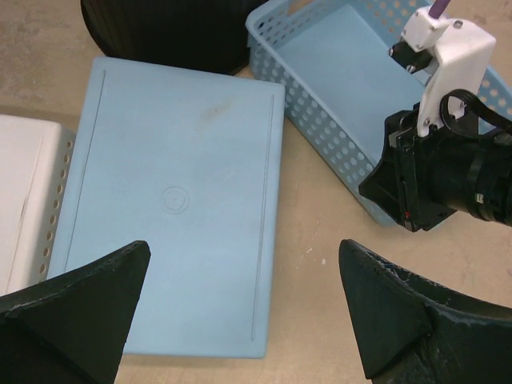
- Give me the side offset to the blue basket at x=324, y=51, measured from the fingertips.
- 10.0 centimeters to the right or so.
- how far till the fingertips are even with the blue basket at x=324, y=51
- 35.5 centimeters along the approach axis.
